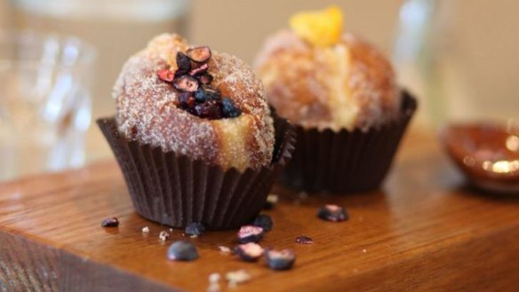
(1) From end to end, how long is the golden doughnut crust @ (184, 126)? Roughly is fine.
Solution: about 62 millimeters
(2) I'm curious how long the dried blueberry piece @ (182, 251) is. Roughly is fine.
Solution: about 10 millimeters
(3) Let me check the distance from the golden doughnut crust @ (184, 126) to the pleated paper liner @ (195, 181). Roughly is fine.
Solution: about 22 millimeters
